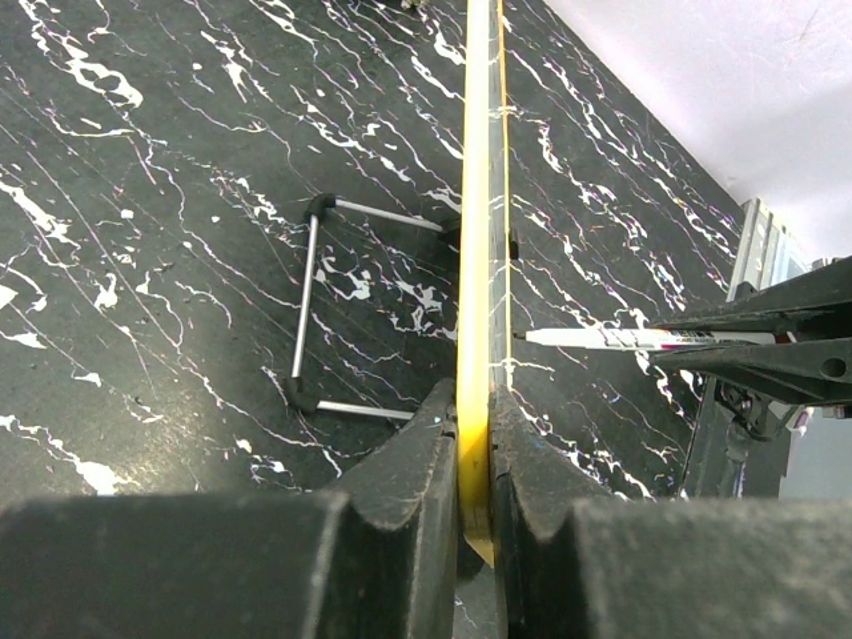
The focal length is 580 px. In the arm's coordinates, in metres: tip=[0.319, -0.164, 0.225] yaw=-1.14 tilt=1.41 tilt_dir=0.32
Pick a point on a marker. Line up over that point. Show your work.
Marker: at (678, 340)
Spot straight below the gripper: (258, 518)
Gap right in the image ≈ 0.138 m
Gap up in the image ≈ 0.069 m
Image right, in the arm's axes = (cos(yaw), sin(yaw)) = (cos(-1.14), sin(-1.14)) = (0.418, -0.909)
Image up, in the arm's axes = (-sin(yaw), cos(yaw)) = (0.909, 0.418)
Move = gap right * image right + gap up * image up = 0.138 * (0.418, -0.909) + 0.069 * (0.909, 0.418) = (0.120, -0.097) m
Goal = tip + move = (0.319, -0.164) + (0.120, -0.097) = (0.439, -0.261) m
Length of the move = sqrt(0.120^2 + (-0.097)^2) = 0.154 m
Lined up before the move (within 0.02 m)? 0.154 >= 0.02, so no
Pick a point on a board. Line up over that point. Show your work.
Board: at (482, 278)
Spot straight below the gripper: (258, 518)
Gap right in the image ≈ -0.015 m, ignoring height (the point only appears right of the landing spot because of the viewpoint)
Gap up in the image ≈ 0.016 m
Image right, in the arm's axes = (cos(yaw), sin(yaw)) = (cos(-1.14), sin(-1.14)) = (0.418, -0.909)
Image up, in the arm's axes = (-sin(yaw), cos(yaw)) = (0.909, 0.418)
Move = gap right * image right + gap up * image up = -0.015 * (0.418, -0.909) + 0.016 * (0.909, 0.418) = (0.008, 0.020) m
Goal = tip + move = (0.319, -0.164) + (0.008, 0.020) = (0.327, -0.144) m
Length of the move = sqrt(0.008^2 + 0.020^2) = 0.022 m
Lined up before the move (within 0.02 m)? 0.022 >= 0.02, so no
